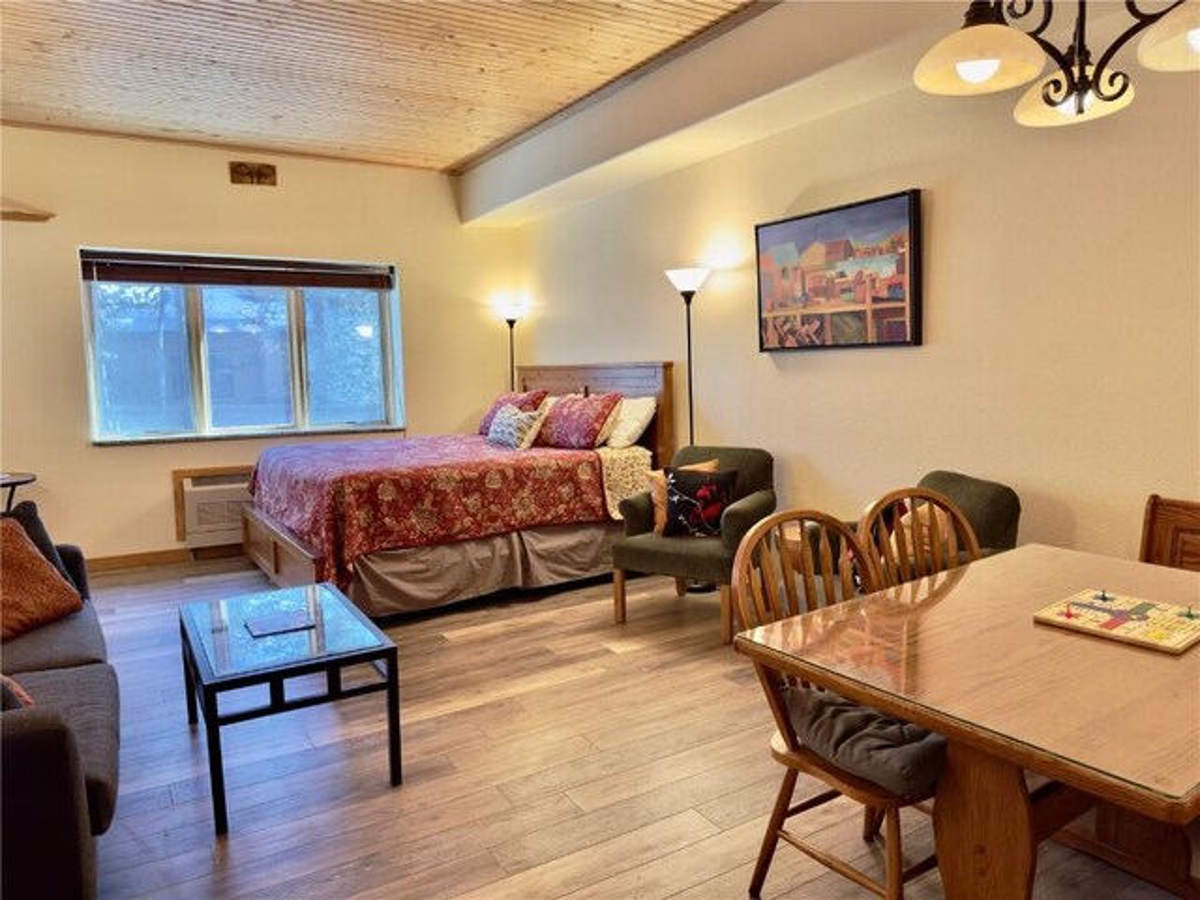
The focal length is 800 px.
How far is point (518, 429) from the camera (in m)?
4.89
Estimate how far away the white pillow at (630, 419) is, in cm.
479.7
